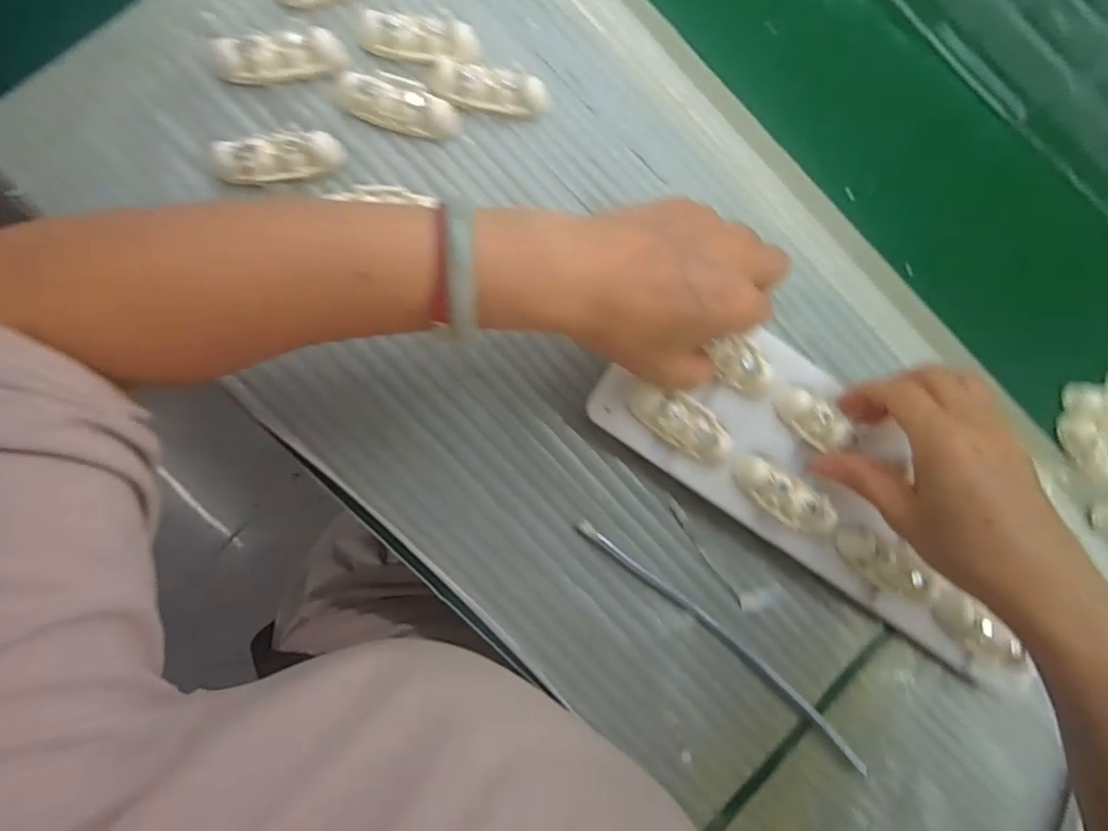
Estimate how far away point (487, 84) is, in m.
0.317
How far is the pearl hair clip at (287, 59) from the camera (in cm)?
31.0
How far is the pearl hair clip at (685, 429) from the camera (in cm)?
31.4
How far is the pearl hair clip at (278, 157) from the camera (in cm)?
30.7
